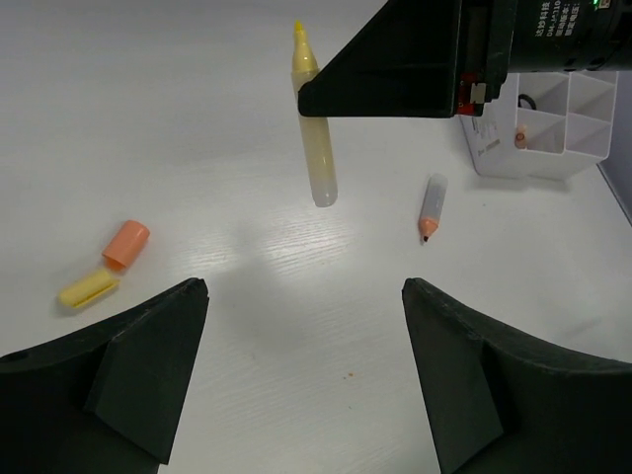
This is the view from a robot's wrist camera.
The lateral move that lines the hand up with the yellow marker at pixel (100, 281) is 170 mm left.
In the gripper's forward direction, the gap from the tips to the yellow marker at pixel (100, 281) measures 89 mm.
